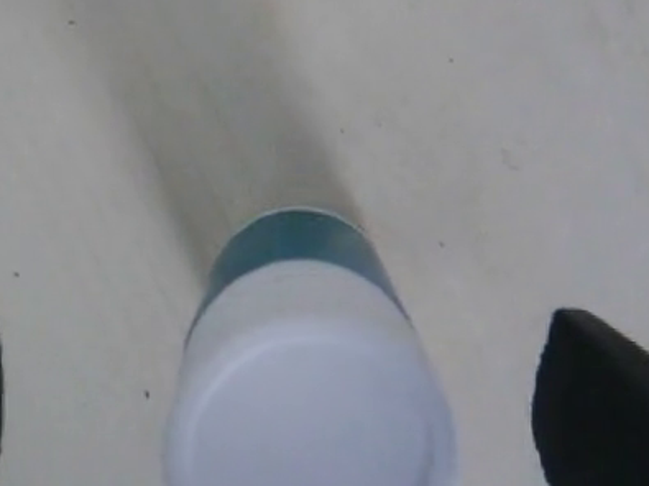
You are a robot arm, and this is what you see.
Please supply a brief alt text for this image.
White-topped container viewed from above
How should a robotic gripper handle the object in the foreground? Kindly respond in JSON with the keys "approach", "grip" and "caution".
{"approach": "Descend from above with one finger on either side of the object", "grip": "Close evenly around the sides with moderate force", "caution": "Keep the object upright and avoid twisting the top"}
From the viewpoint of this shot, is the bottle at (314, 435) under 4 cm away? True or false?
false
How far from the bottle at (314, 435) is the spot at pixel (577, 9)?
I get 11 cm.
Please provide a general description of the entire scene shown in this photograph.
The photograph looks down at a cylindrical container with a white lid and a teal band, standing on a pale surface marked with small dark specks. A soft shadow extends from the container toward the top of the image. Dark shapes, probably the gripper's fingers, appear at the left and right edges.
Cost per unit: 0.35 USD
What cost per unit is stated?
The stated cost per unit is 0.35 USD.
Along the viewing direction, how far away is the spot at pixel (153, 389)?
Maybe 18 cm.
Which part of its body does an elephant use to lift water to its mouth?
An elephant uses its trunk to lift water to its mouth.
